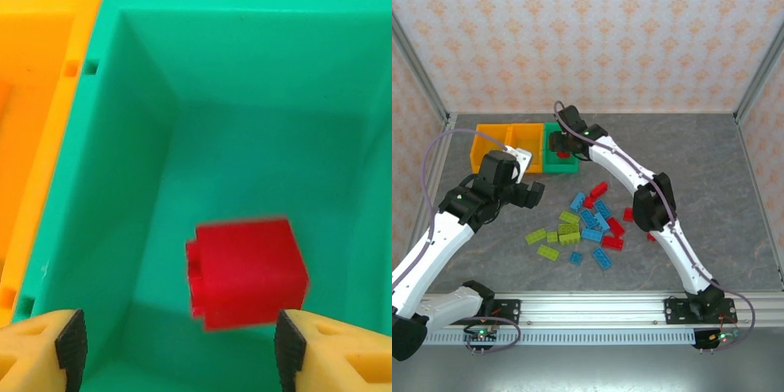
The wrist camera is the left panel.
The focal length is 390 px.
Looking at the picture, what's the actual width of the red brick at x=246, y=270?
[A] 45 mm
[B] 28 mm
A

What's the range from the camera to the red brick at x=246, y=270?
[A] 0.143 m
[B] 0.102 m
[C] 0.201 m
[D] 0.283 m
A

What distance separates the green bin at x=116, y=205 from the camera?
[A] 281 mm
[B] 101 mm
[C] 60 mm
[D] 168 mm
D

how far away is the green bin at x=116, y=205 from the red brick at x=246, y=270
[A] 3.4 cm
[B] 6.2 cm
B

